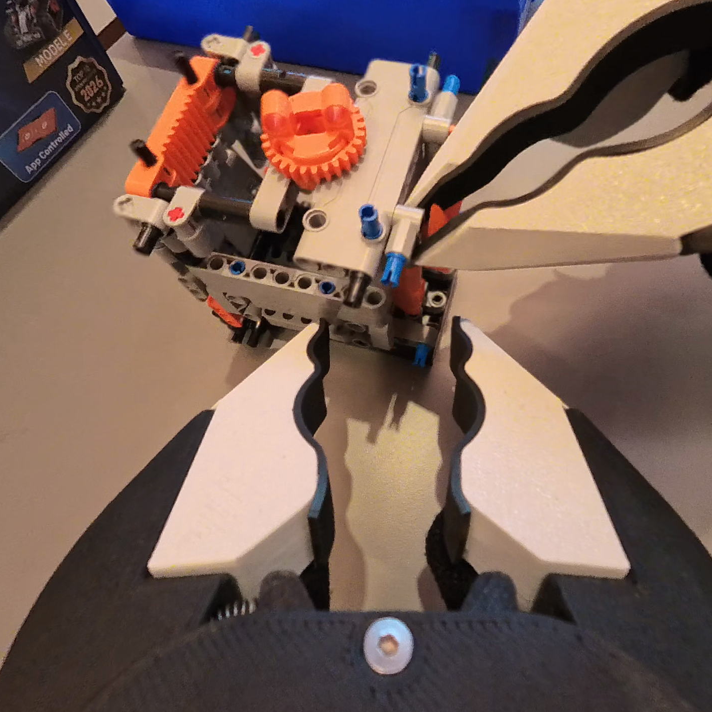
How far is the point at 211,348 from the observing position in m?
0.213

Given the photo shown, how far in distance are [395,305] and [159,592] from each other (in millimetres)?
116

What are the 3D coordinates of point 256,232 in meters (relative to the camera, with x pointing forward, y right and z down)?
(0.158, -0.036, -0.046)

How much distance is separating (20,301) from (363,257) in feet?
0.738

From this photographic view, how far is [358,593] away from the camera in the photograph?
0.160 meters

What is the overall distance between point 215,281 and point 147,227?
2.8 centimetres

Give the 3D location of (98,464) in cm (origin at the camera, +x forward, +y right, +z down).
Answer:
(19.6, -11.6, 5.0)

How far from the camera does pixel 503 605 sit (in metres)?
0.054

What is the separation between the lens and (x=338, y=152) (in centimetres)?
11.5

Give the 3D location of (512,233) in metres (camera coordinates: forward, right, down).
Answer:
(0.093, 0.037, -0.029)

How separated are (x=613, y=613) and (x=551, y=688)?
0.016 meters

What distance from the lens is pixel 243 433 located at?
8.8cm

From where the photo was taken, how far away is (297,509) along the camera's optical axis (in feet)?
0.230

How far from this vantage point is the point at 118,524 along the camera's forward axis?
0.071 meters

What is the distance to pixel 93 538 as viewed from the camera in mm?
69

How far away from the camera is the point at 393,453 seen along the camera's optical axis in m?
0.180
